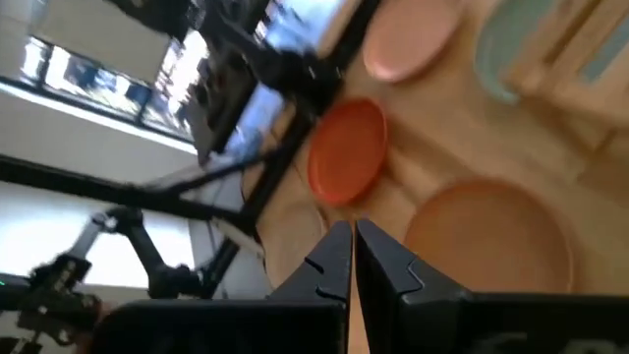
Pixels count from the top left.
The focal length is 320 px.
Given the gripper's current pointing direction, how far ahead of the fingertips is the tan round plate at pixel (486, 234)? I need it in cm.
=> 22.4 cm
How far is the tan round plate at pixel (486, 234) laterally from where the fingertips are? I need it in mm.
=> Right: 180 mm
